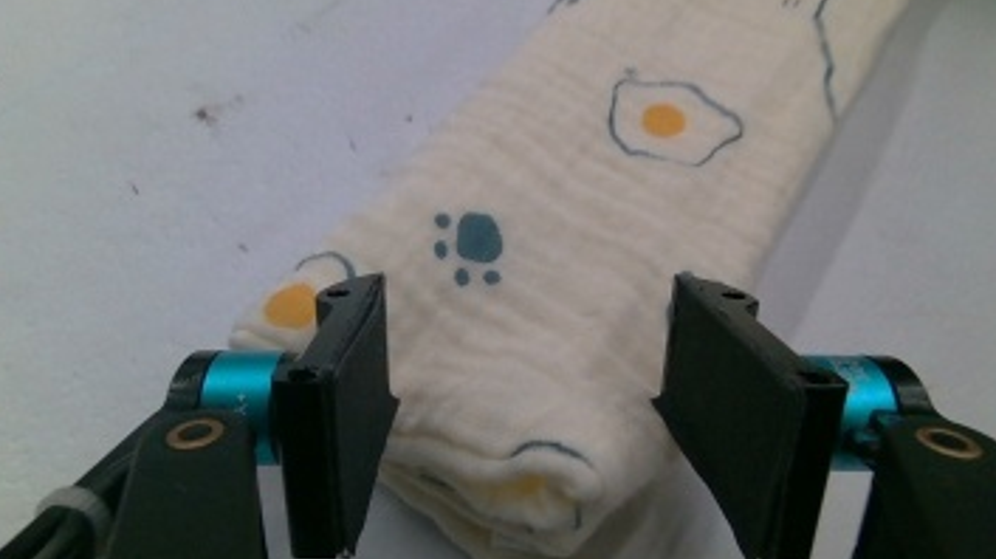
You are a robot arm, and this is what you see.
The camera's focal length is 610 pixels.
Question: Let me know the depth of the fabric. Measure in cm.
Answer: 13.2 centimetres

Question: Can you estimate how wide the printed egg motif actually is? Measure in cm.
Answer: 3.0 centimetres

